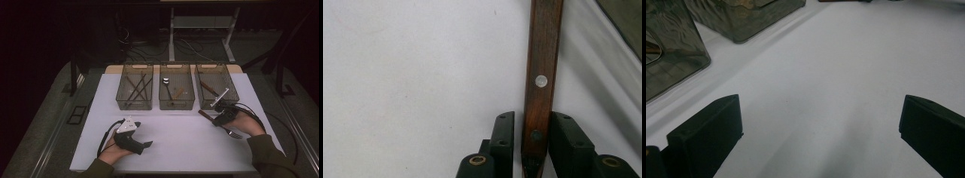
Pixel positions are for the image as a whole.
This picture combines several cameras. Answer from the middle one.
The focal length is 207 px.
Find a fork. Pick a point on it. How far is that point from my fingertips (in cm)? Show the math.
Where the fingertips would meet: at (528, 125), depth: about 11.2 cm
Fork: at (542, 71), depth: about 8.4 cm
Forward = object depth - fingertip depth = 8.4 - 11.2 = -2.8 cm
Right of the fingertips: about 0.4 cm
Down from the fingertips: about -2.4 cm
Distance = sqrt(forward^2 + right^2 + down^2) = sqrt((-2.8)^2 + 0.4^2 + (-2.4)^2) = 3.7 cm
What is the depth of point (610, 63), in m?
0.11
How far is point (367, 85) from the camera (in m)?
0.11
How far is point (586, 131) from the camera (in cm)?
10.9
